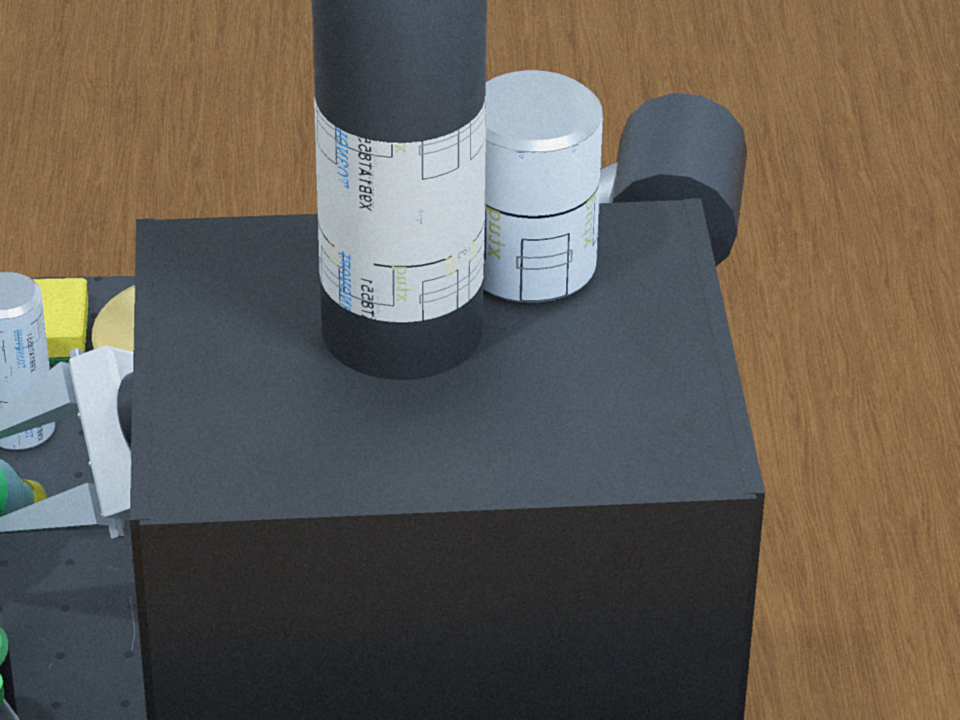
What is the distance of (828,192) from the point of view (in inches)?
158.69

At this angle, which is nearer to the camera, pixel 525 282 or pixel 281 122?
pixel 525 282

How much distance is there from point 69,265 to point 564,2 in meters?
0.905

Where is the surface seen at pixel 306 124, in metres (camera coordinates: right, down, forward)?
(-0.237, -0.322, 4.140)

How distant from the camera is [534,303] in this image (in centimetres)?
167.1

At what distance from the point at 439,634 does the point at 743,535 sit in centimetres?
16.9

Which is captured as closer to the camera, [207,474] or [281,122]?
[207,474]

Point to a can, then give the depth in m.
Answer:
(540, 186), 1.615 m

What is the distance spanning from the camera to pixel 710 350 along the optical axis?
64.62 inches

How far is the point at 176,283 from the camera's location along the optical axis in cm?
168.2

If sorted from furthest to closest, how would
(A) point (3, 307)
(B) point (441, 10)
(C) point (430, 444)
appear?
1. (A) point (3, 307)
2. (C) point (430, 444)
3. (B) point (441, 10)

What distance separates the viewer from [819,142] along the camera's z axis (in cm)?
411.9

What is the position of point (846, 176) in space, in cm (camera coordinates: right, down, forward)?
(49.1, -24.6, 405.9)

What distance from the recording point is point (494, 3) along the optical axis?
14.364 ft

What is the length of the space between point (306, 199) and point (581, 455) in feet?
8.083

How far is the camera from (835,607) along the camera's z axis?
134.70 inches

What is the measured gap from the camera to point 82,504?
2002mm

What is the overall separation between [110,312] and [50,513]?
0.374 m
